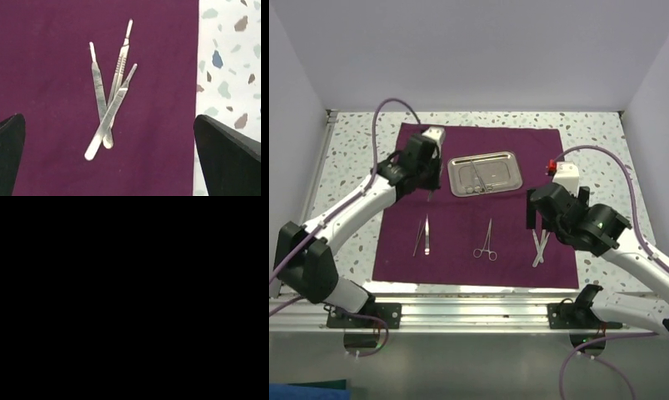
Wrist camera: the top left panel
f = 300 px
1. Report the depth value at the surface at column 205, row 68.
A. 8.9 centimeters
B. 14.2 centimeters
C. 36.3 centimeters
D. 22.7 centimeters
C
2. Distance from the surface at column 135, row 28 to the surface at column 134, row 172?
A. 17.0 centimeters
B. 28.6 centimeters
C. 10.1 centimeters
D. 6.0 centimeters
A
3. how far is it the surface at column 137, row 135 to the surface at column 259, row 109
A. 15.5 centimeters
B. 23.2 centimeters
A
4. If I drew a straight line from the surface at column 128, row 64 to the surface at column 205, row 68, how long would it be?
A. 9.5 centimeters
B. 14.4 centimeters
A
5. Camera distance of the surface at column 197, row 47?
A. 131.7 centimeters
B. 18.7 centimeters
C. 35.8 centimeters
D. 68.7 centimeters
C
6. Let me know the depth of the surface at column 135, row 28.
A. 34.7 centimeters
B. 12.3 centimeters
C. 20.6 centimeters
A
